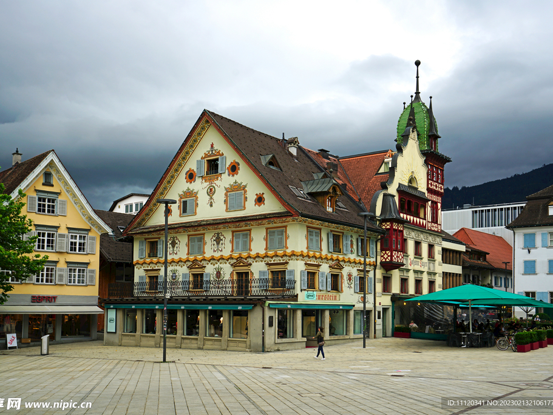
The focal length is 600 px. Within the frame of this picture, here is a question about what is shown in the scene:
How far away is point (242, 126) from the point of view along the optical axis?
155 feet

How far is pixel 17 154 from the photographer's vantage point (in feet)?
177

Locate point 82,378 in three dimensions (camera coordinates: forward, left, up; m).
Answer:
(22.94, 7.37, -6.51)

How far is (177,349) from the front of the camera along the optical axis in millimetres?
39884

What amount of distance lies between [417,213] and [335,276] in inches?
586

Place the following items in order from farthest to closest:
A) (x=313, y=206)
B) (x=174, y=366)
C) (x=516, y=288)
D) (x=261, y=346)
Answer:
(x=516, y=288), (x=313, y=206), (x=261, y=346), (x=174, y=366)

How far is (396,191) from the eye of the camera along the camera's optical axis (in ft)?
170

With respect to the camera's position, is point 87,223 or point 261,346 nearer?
point 261,346

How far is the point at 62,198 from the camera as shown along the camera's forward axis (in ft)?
158

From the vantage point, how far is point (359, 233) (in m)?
46.1

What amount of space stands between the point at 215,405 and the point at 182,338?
2479cm

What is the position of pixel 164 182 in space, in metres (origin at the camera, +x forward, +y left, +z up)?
(48.00, 8.89, 1.98)

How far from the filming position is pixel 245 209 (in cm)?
4265

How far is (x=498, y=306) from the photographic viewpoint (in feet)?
155

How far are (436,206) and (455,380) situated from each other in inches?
1564

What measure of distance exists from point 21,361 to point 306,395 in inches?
796

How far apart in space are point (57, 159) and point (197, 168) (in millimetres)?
11295

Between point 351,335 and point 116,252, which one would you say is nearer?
point 351,335

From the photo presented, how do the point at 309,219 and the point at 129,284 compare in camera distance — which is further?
the point at 129,284

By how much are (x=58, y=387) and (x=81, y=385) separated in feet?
2.82

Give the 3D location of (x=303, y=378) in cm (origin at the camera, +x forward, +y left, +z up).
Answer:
(2255, -102, -640)

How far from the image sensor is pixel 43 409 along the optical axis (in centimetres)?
1615

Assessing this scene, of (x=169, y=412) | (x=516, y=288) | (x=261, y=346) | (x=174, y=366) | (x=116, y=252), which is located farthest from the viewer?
(x=516, y=288)
